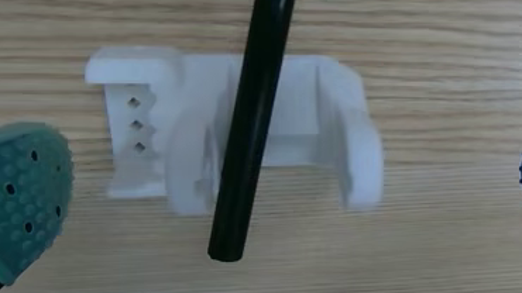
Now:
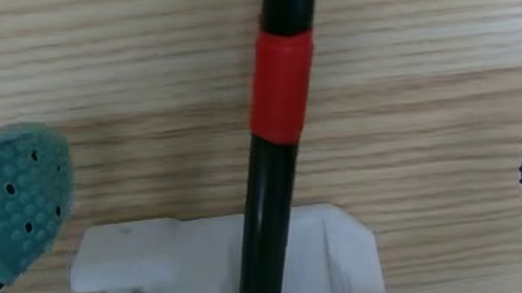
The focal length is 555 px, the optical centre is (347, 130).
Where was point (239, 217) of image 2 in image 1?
[239, 53]
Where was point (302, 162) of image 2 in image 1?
[301, 7]
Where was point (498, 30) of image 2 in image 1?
out of view
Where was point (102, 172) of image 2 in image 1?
out of view
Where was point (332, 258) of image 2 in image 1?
[321, 88]
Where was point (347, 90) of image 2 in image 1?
out of view
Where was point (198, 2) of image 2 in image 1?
out of view
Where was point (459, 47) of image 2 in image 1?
out of view
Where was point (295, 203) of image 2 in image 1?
[292, 54]
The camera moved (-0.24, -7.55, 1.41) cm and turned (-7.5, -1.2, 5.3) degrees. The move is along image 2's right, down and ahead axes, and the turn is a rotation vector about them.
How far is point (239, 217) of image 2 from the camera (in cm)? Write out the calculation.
Match in image 1: (239, 53)
Lens distortion: small
Corrected for the turn = (239, 53) rotated by (7.5, 1.2, -5.3) degrees = (238, -12)
Disparity in y = -12 − 217 = -229 px
Pixels from centre = -12 − 130 = -142 px
Depth = (focal length × move down − pixels from centre × move ahead) ÷ disparity = (555 × (-7.55) − (-142) × 1.41) ÷ (-229) = (-4190.25 − (-200.22)) ÷ (-229) = -3990.03 ÷ (-229) = 17.4 cm
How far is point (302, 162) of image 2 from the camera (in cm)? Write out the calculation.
Match in image 1: (301, 7)
Lens distortion: small
Corrected for the turn = (301, 7) rotated by (7.5, 1.2, -5.3) degrees = (296, -67)
Disparity in y = -67 − 162 = -229 px
Pixels from centre = -67 − 130 = -197 px
Depth = (focal length × move down − pixels from centre × move ahead) ÷ disparity = (555 × (-7.55) − (-197) × 1.41) ÷ (-229) = (-4190.25 − (-277.77)) ÷ (-229) = -3912.48 ÷ (-229) = 17.1 cm
